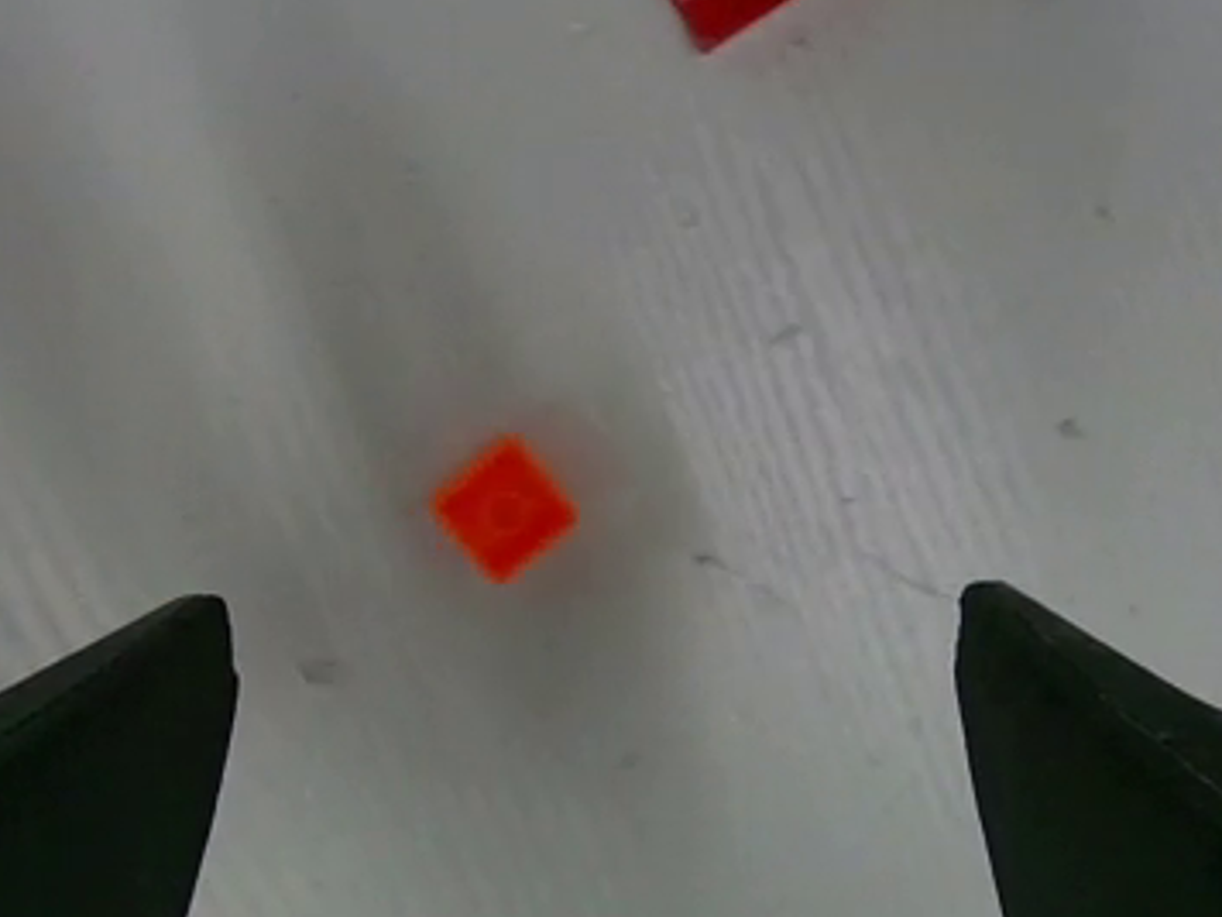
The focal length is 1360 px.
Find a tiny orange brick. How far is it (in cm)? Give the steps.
Location: (502, 510)
Endpoints: (468, 465), (541, 551)
Span in pixels = sqrt((541 - 468)^2 + (551 - 465)^2) = 113 px
Real span: about 1.7 cm
Distance = focal length * real span / span in pixels = 1360 * 1.7 / 113 = 20.5 cm
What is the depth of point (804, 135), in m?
0.207
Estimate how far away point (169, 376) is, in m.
0.196
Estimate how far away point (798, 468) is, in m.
0.213
